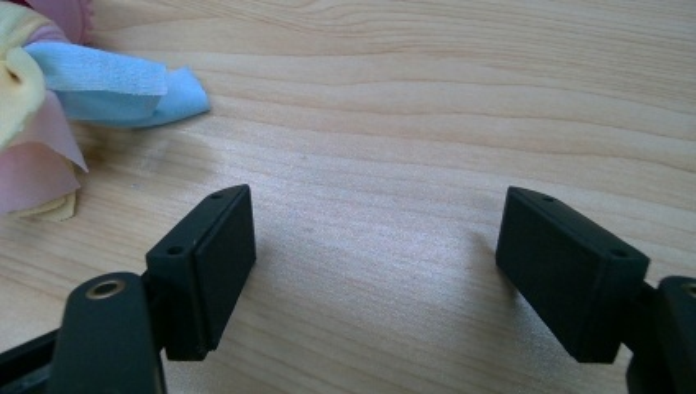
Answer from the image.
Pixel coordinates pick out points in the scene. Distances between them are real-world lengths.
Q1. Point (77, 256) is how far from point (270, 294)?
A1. 0.058 m

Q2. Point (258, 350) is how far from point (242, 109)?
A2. 0.083 m

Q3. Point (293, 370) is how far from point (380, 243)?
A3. 0.041 m

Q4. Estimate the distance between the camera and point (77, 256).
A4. 0.103 m

